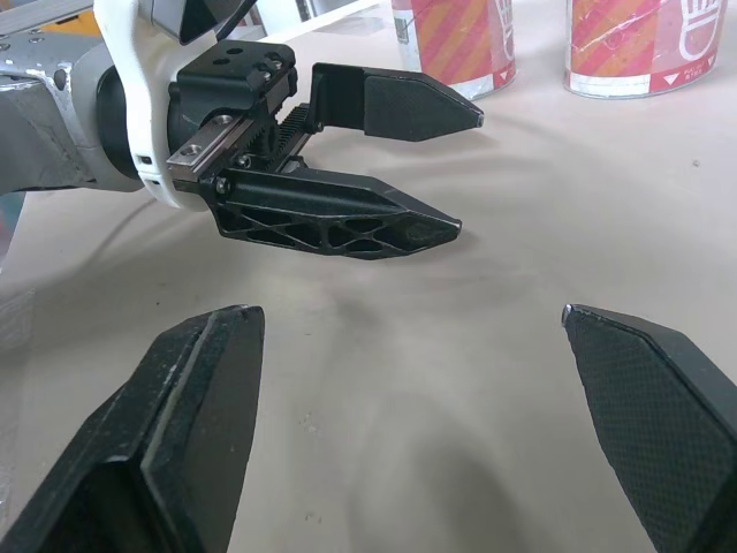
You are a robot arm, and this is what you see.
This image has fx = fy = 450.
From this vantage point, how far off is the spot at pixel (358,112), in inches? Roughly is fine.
That's 8 in.
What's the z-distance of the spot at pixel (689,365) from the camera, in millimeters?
67 mm or so.
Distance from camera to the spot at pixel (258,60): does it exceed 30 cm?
no
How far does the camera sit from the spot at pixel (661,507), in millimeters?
The spot at pixel (661,507) sits about 68 mm away.
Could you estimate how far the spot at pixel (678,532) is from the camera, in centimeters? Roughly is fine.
It's roughly 6 cm from the lens.
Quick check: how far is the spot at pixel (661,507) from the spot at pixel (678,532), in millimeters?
The distance is about 4 mm.
